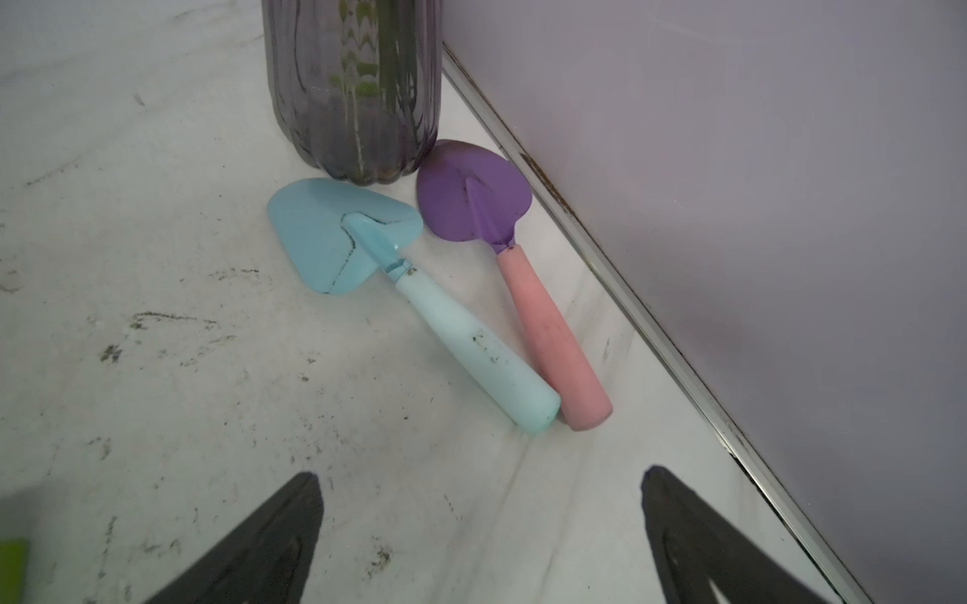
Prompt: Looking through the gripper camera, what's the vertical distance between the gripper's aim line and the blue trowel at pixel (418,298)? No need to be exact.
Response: up by 8 millimetres

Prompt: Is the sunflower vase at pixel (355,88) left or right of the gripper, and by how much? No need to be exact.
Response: left by 76 millimetres

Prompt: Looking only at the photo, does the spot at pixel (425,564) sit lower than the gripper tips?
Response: yes

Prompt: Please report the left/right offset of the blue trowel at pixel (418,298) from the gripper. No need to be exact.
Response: left by 32 millimetres

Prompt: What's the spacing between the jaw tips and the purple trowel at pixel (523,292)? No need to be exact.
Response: approx. 114 millimetres

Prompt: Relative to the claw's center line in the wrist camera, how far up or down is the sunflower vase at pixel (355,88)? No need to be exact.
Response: up by 101 millimetres

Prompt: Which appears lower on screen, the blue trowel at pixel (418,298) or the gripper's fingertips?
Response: the gripper's fingertips

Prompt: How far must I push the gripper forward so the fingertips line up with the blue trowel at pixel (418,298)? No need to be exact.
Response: approx. 94 millimetres

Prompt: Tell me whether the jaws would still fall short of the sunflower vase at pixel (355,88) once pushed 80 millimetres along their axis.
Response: yes

